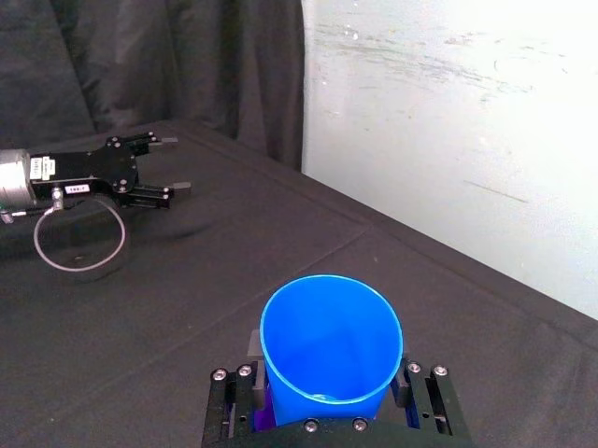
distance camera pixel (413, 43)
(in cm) ~70.1 cm
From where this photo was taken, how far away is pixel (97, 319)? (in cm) ~35.7 cm
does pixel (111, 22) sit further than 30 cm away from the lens Yes
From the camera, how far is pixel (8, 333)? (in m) ~0.340 m
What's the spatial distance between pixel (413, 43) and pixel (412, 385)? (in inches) ~28.1 in
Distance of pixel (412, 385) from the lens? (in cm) ~15.0 cm
